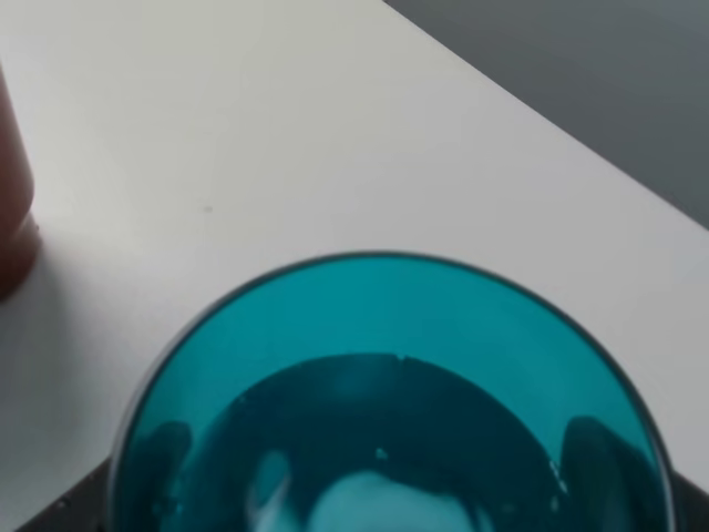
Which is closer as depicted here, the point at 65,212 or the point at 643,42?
the point at 65,212

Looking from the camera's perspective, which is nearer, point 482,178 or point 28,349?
point 28,349

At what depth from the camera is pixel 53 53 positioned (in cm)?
28.1

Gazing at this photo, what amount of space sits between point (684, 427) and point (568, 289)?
58mm

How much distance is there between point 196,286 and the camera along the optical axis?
22.0 centimetres

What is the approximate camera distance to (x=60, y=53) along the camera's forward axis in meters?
0.281

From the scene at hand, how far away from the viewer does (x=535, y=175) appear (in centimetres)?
28.4

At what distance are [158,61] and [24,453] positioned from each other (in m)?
0.174

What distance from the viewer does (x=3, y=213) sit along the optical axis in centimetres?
19.2

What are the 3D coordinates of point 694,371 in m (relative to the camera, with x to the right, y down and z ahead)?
(0.112, 0.035, 0.226)

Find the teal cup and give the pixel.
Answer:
(388, 388)

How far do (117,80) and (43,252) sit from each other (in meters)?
0.089

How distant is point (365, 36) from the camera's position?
1.070 feet

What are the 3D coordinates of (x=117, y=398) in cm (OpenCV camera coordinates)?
(-6.8, 3.7, 19.3)

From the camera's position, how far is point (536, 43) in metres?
0.461

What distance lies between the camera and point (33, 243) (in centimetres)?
21.8

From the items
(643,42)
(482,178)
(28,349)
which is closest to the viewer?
(28,349)

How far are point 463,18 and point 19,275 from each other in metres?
0.385
